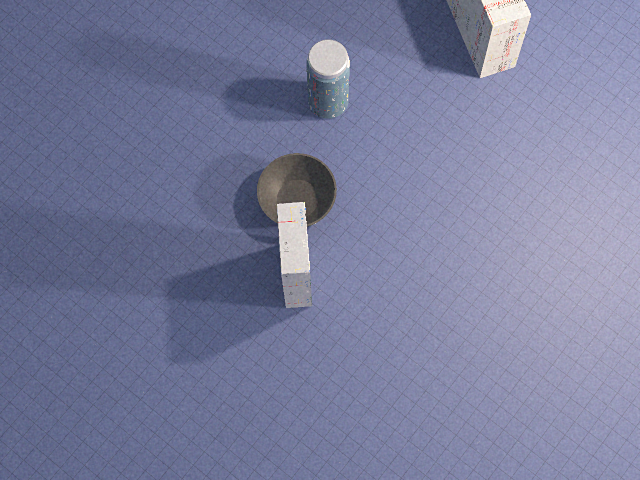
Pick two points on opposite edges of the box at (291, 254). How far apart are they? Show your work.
Actual size ≈ 3.9 cm
Opposite edges: (280, 256), (308, 253)
Size in pixels = √((308 - 280)² + (256 - 253)²) = 28 px
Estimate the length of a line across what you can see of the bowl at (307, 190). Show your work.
Actual size ≈ 11.8 cm
Opposite edges: (258, 184), (336, 194)
Size in pixels = √((336 - 258)² + (194 - 184)²) = 79 px
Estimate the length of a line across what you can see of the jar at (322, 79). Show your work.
Actual size ≈ 6.0 cm
Opposite edges: (307, 79), (348, 79)
Size in pixels = 348 - 307 = 41 px
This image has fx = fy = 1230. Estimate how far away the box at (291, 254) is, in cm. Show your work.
Distance from the camera = focal length × actual size / size in pixels = 1230 × 3.9 / 28 = 171.3 cm
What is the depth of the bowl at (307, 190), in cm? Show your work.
Distance from the camera = focal length × actual size / size in pixels = 1230 × 11.8 / 79 = 183.7 cm
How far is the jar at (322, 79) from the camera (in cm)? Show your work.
Distance from the camera = focal length × actual size / size in pixels = 1230 × 6.0 / 41 = 180.0 cm
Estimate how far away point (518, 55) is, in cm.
188.1
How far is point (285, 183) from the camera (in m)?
1.856
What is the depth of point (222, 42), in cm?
193.9
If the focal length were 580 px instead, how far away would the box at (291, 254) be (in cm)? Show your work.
Distance from the camera = focal length × actual size / size in pixels = 580 × 3.9 / 28 = 80.8 cm
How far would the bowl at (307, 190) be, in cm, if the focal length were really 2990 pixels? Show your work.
Distance from the camera = focal length × actual size / size in pixels = 2990 × 11.8 / 79 = 446.6 cm
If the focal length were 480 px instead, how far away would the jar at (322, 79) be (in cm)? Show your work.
Distance from the camera = focal length × actual size / size in pixels = 480 × 6.0 / 41 = 70.2 cm
